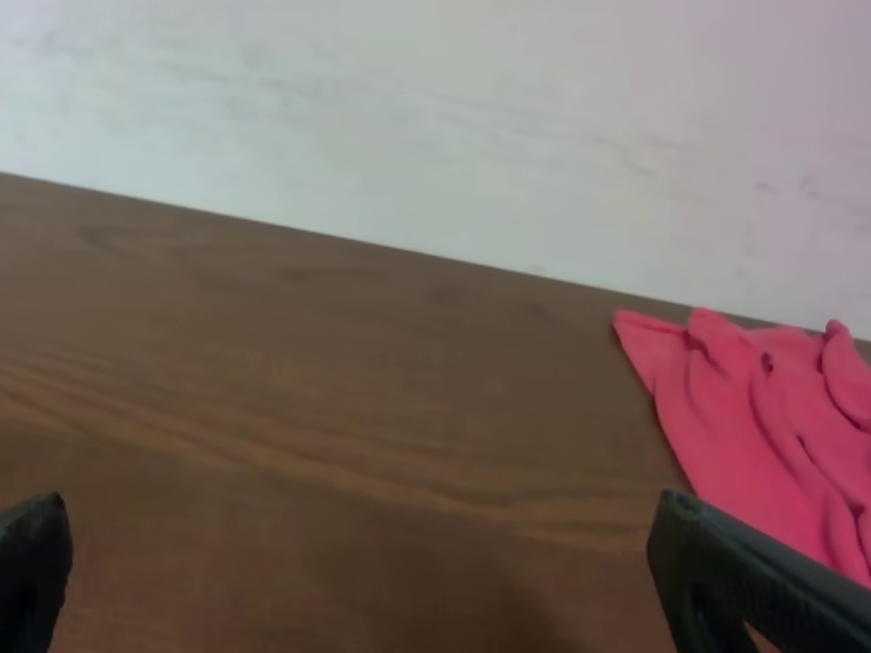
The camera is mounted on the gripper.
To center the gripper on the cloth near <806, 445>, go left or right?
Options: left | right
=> right
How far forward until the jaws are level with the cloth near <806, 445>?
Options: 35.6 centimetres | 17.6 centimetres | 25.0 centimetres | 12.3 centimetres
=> 25.0 centimetres
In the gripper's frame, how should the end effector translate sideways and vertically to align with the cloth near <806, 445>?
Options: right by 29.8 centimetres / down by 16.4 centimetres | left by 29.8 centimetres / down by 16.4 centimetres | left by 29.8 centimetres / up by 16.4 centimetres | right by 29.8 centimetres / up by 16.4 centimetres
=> right by 29.8 centimetres / down by 16.4 centimetres
